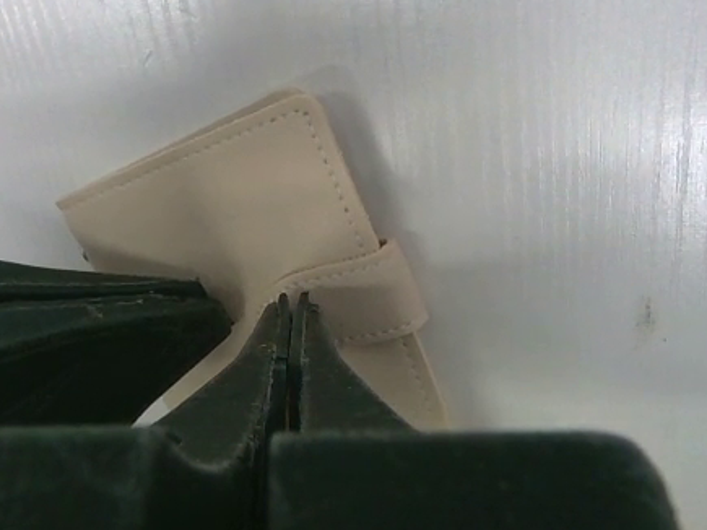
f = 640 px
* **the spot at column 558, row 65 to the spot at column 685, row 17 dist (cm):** 2.4
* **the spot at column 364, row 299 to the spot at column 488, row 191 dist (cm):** 3.7
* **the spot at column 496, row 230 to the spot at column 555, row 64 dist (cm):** 3.8
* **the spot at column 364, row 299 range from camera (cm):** 15.0
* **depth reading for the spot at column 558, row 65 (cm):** 13.0
